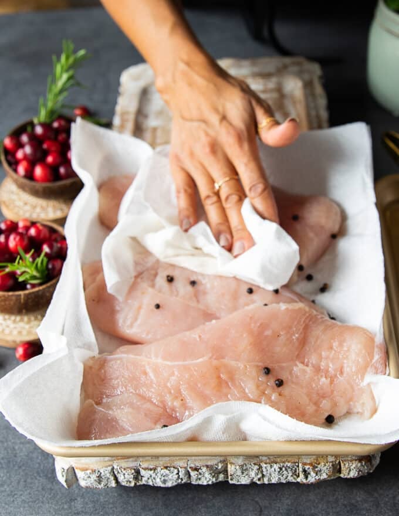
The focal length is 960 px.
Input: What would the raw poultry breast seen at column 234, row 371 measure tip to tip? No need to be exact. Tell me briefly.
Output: Somewhere around 0.21 metres.
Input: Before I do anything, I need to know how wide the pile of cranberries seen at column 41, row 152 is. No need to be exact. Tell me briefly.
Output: Around 0.06 metres, I'd say.
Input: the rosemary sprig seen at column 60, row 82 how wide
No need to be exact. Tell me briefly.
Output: About 0.03 metres across.
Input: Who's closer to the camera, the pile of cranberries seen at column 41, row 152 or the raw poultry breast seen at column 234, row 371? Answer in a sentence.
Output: The raw poultry breast is closest.
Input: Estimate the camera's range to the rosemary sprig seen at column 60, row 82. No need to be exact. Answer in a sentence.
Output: That's 0.90 metres.
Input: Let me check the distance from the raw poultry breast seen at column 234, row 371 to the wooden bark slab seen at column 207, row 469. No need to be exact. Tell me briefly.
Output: Approximately 0.07 metres.
